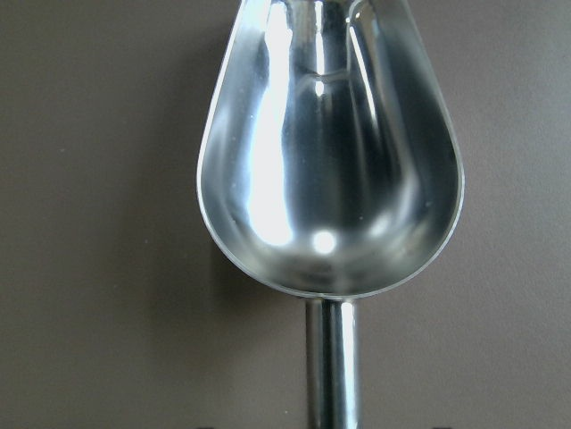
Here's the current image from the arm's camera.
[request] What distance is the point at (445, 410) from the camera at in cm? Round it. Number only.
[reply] 18
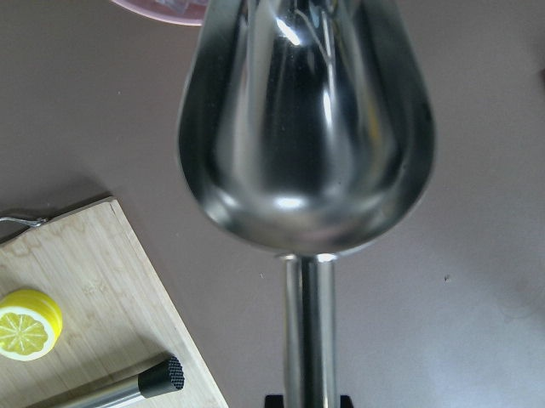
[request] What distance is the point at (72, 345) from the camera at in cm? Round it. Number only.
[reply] 38
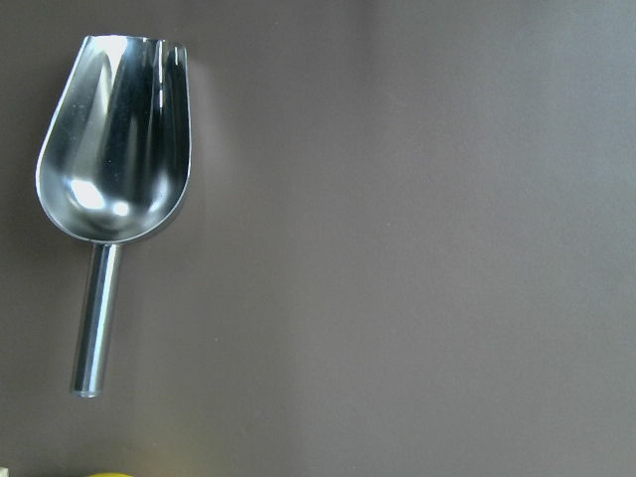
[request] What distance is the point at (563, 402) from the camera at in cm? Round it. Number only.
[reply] 32
